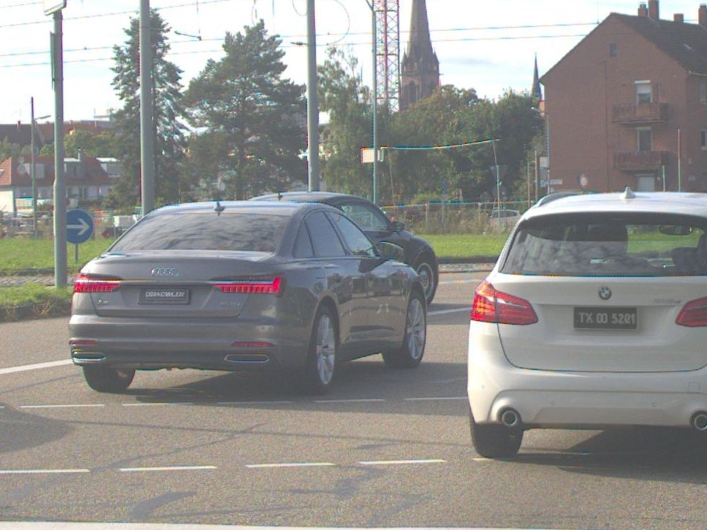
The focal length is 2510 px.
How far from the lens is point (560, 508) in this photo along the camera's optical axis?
12.4 m

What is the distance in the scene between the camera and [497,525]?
11.7 meters

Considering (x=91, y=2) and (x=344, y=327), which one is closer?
(x=344, y=327)

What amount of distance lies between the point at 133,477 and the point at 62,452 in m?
1.37

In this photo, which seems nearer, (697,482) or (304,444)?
(697,482)

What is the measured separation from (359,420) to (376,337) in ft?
9.87

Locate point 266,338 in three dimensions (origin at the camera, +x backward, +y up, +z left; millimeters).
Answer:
(-17692, -513, 614)

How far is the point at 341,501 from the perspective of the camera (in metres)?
12.7

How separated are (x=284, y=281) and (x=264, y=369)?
2.10ft

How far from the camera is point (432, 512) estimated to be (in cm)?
1214

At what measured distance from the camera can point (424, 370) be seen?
21316mm

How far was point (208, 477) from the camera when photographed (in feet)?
44.9

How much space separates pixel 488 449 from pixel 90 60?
19.3 m

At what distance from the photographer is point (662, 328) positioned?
532 inches

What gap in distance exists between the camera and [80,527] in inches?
453

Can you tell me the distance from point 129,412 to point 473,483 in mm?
4474

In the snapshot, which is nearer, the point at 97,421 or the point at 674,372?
the point at 674,372

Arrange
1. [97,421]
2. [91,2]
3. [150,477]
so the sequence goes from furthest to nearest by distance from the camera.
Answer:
[91,2] → [97,421] → [150,477]

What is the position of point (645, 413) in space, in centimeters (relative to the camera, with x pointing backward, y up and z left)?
(-1327, -78, -155)

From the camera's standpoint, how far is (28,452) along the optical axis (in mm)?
14940

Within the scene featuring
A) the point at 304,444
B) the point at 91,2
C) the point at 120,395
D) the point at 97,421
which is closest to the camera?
the point at 304,444

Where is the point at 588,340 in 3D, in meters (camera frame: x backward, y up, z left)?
(-13.46, -0.40, -1.27)

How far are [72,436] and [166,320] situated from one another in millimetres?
2164
